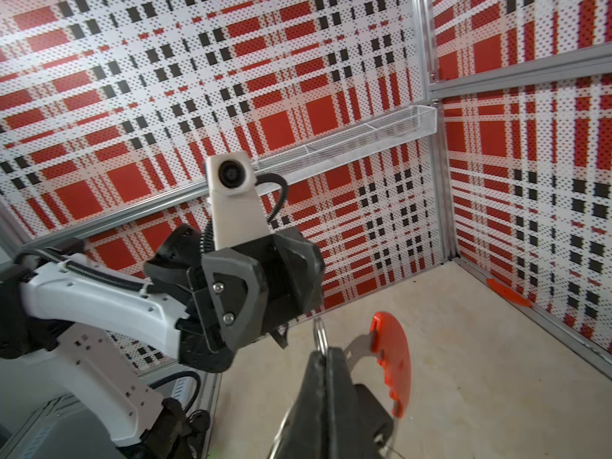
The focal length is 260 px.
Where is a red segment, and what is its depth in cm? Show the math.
Location: (77, 198)
Endpoints: (66, 207), (91, 192)
Size in pixels = sqrt((91 - 66)^2 + (207 - 192)^2) = 29 px
Physical size: about 6.6 cm
Distance from the camera = focal length * physical size / size in pixels = 260 * 6.6 / 29 = 59.2 cm
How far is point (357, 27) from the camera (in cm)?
59.4
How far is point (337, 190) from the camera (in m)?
0.71
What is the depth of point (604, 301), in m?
0.46
